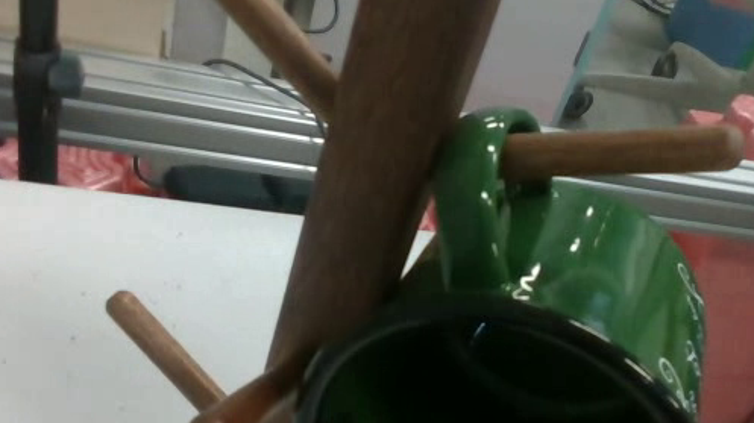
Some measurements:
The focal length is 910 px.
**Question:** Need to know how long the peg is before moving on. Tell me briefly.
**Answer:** Physically, the peg is about 2.0 inches in length.

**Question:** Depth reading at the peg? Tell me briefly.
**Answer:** The depth of the peg is 7.3 inches.

